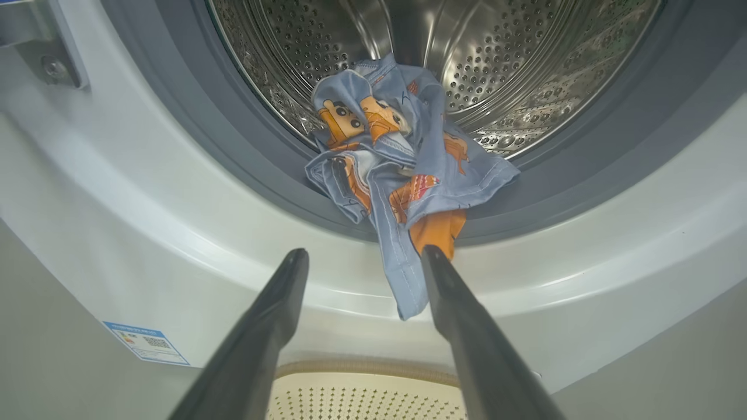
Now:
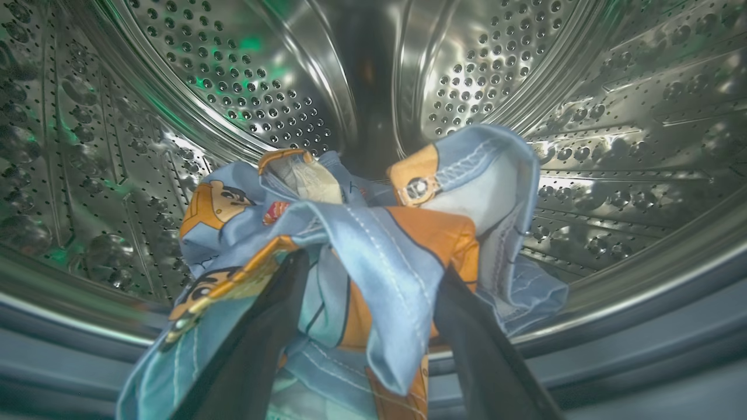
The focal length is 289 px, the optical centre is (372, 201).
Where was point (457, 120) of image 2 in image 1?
[466, 95]
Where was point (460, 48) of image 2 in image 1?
[472, 45]
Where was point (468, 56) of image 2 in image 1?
[477, 51]
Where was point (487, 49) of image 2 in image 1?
[490, 47]
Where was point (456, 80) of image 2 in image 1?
[468, 66]
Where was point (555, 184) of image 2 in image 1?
[524, 135]
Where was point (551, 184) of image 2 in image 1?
[522, 135]
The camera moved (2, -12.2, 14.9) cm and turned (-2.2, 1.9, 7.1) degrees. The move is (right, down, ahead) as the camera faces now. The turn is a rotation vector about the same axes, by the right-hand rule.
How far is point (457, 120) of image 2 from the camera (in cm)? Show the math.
In image 1: (466, 95)
Lens distortion: small
With the camera's turn undone = (466, 95) rotated by (2.2, -1.9, -7.1) degrees = (442, 73)
Disparity in y = 73 - 120 = -47 px
Pixels from centre = 73 - 201 = -128 px
Depth = (focal length · move down - pixels from centre · move ahead) / disparity = (289 · (-12.2) - (-128) · 14.9) / (-47) = (-3525.8 - (-1907.2)) / (-47) = -1618.6 / (-47) = 34.4 cm
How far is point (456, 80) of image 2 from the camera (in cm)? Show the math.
In image 1: (468, 66)
Lens distortion: small
With the camera's turn undone = (468, 66) rotated by (2.2, -1.9, -7.1) degrees = (441, 43)
Disparity in y = 43 - 80 = -37 px
Pixels from centre = 43 - 201 = -158 px
Depth = (focal length · move down - pixels from centre · move ahead) / disparity = (289 · (-12.2) - (-158) · 14.9) / (-37) = (-3525.8 - (-2354.2)) / (-37) = -1171.6 / (-37) = 31.7 cm
